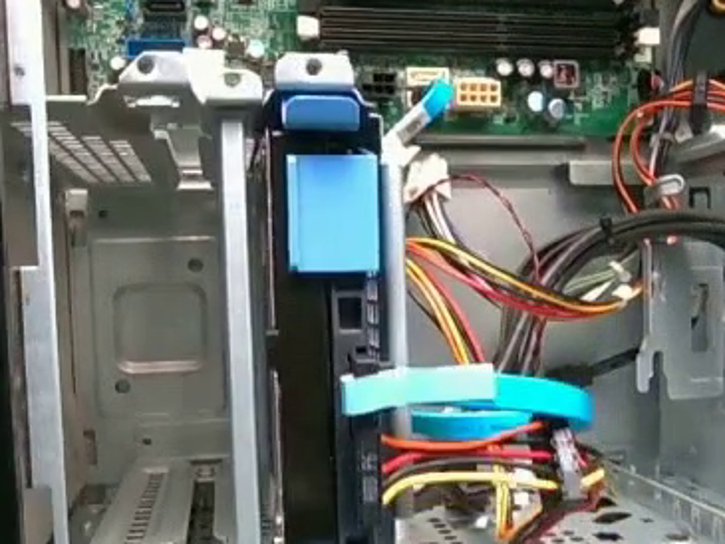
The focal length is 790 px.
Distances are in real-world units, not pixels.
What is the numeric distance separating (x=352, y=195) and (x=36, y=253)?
0.223 ft

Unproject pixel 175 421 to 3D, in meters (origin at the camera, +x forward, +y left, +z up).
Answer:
(0.323, 0.077, -0.062)

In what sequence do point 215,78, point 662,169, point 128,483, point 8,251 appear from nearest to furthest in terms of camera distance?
point 8,251 < point 215,78 < point 128,483 < point 662,169

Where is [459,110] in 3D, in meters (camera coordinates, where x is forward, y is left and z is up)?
(0.327, -0.040, 0.066)

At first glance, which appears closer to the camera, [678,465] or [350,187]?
[350,187]

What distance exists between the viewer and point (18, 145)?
156mm

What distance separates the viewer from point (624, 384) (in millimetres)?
357

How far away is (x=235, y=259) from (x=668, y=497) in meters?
0.20

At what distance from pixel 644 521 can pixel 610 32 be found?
0.659 feet

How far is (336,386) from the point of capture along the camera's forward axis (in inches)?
7.19

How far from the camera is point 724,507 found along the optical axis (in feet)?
0.95

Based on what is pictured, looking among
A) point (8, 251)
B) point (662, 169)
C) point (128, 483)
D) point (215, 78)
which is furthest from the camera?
point (662, 169)

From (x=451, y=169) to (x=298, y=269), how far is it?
7.04 inches

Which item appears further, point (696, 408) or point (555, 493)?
point (696, 408)

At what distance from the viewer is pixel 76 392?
31.6 cm

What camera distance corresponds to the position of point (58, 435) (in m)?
0.16

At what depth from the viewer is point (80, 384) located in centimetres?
31.7

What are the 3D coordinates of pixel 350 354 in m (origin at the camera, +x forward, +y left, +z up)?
(0.184, 0.003, -0.019)

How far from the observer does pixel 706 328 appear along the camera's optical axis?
0.30 m

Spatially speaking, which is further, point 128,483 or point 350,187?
point 128,483

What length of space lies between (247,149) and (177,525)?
0.393ft

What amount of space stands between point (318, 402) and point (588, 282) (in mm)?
174

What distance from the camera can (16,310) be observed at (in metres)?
0.16
